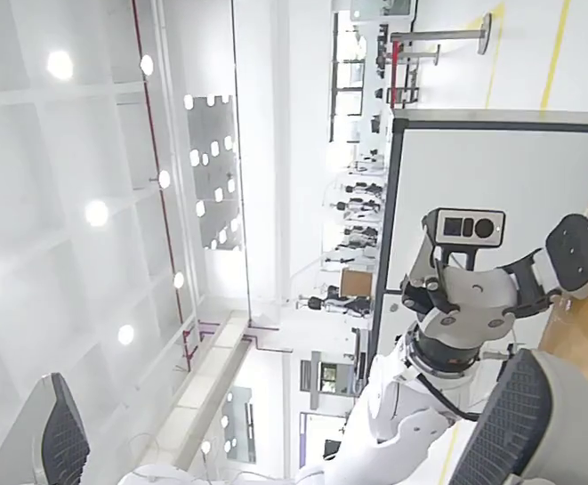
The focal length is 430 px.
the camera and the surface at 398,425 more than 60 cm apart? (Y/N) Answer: N
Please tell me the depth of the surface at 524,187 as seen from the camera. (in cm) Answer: 88.1 cm
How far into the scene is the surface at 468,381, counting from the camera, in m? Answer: 0.409 m
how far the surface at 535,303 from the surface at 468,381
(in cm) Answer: 11.5 cm
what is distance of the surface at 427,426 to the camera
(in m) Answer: 0.443 m
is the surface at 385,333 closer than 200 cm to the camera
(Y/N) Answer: Y
